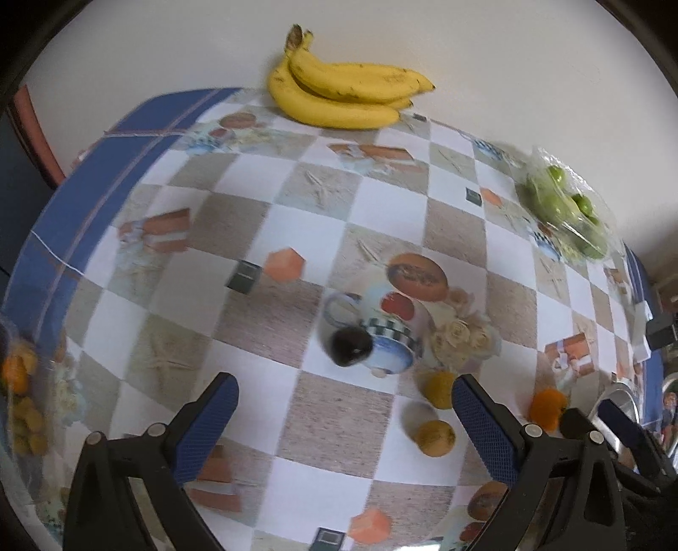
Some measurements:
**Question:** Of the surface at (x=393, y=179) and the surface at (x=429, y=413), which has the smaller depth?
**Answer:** surface at (x=429, y=413)

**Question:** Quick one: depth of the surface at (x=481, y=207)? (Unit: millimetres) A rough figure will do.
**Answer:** 242

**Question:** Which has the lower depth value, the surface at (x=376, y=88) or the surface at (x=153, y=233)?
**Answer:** surface at (x=153, y=233)

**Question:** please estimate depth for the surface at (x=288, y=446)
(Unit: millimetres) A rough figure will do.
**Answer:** 146

